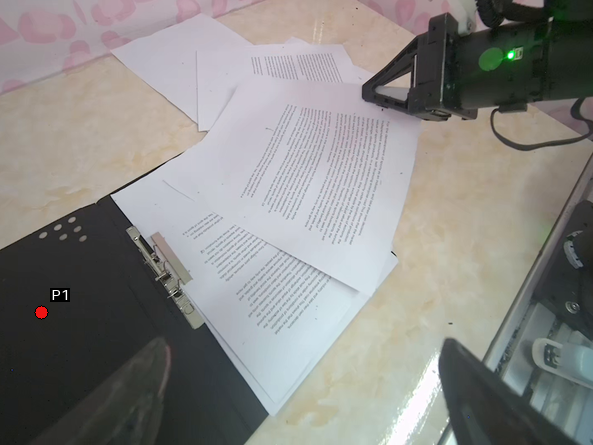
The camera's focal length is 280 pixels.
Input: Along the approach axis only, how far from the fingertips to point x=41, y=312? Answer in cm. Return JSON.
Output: {"answer_cm": 14.1}
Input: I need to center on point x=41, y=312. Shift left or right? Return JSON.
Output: {"answer": "left"}
